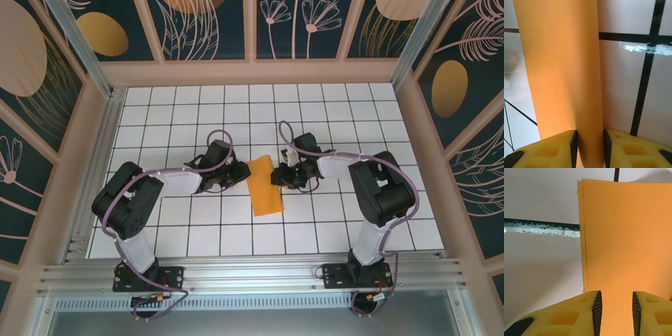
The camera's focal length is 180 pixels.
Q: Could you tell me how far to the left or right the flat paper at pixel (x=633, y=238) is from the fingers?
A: right by 1.2 centimetres
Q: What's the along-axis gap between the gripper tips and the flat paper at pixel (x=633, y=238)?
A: 4.6 centimetres
